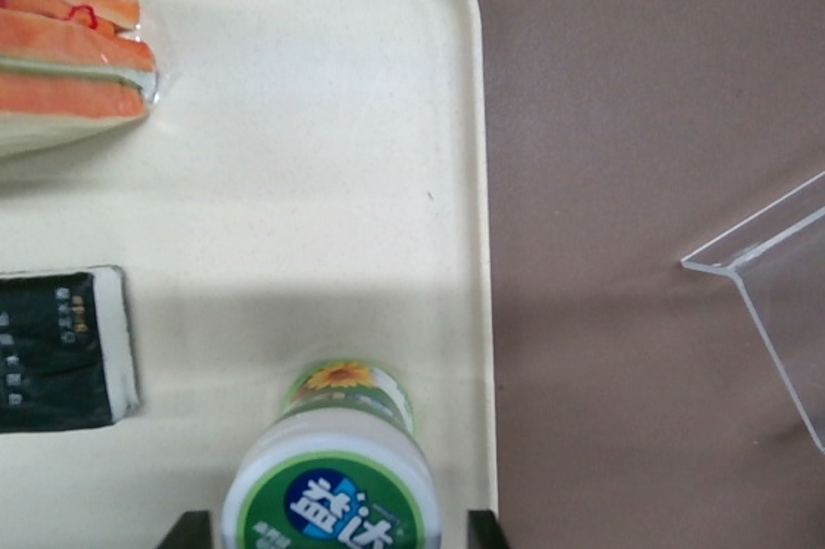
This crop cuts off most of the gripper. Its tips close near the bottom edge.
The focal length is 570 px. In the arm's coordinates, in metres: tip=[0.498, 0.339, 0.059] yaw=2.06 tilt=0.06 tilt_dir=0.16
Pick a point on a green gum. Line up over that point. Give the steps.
Green gum: at (332, 526)
Spot straight below the gripper: (343, 526)
Error right in the picture ~ -0.001 m
Error up in the picture ~ 0.011 m
Picture right, in the arm's axes = (cos(yaw), sin(yaw)) = (cos(2.06), sin(2.06)) = (-0.470, 0.883)
Picture up, in the arm's axes = (-sin(yaw), cos(yaw)) = (-0.883, -0.470)
Move = error right * picture right + error up * picture up = -0.001 * (-0.470, 0.883) + 0.011 * (-0.883, -0.470) = (-0.009, -0.006) m
Goal = tip + move = (0.498, 0.339) + (-0.009, -0.006) = (0.489, 0.333) m
Distance to move = sqrt((-0.009)**2 + (-0.006)**2) = 0.011 m
Lined up to begin with (within 0.02 m)? 0.011 < 0.02, so yes
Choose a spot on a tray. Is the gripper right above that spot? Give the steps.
Tray: at (343, 199)
Spot straight below the gripper: (343, 526)
Error right in the picture ~ -0.003 m
Error up in the picture ~ 0.091 m
Picture right, in the arm's axes = (cos(yaw), sin(yaw)) = (cos(2.06), sin(2.06)) = (-0.470, 0.883)
Picture up, in the arm's axes = (-sin(yaw), cos(yaw)) = (-0.883, -0.470)
Move = error right * picture right + error up * picture up = -0.003 * (-0.470, 0.883) + 0.091 * (-0.883, -0.470) = (-0.079, -0.045) m
Goal = tip + move = (0.498, 0.339) + (-0.079, -0.045) = (0.419, 0.294) m
Distance to move = sqrt((-0.079)**2 + (-0.045)**2) = 0.091 m
Lined up (within 0.02 m)? 0.091 >= 0.02, so no
